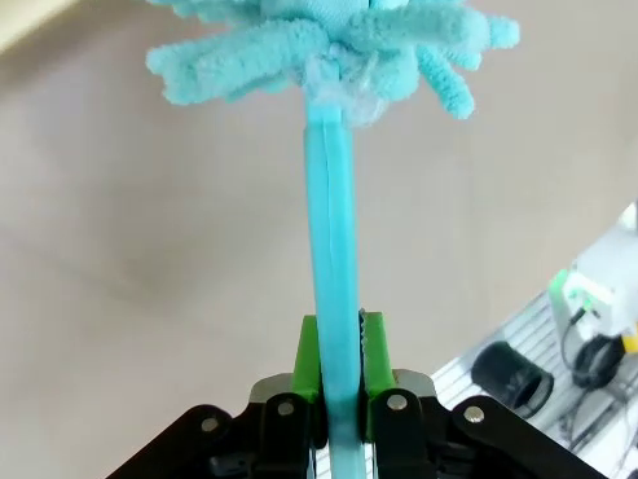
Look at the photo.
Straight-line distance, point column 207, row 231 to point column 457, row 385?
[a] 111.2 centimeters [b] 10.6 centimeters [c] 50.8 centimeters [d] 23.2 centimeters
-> c
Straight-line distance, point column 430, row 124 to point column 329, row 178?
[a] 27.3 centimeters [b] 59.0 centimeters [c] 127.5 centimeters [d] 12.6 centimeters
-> a
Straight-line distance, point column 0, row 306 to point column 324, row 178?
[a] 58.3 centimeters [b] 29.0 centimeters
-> b
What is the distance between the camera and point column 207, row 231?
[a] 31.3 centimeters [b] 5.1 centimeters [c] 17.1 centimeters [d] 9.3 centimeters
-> a
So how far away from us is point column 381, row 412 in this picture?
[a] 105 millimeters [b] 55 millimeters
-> a
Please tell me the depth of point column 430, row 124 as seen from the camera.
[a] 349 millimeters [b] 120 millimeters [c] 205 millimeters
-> a
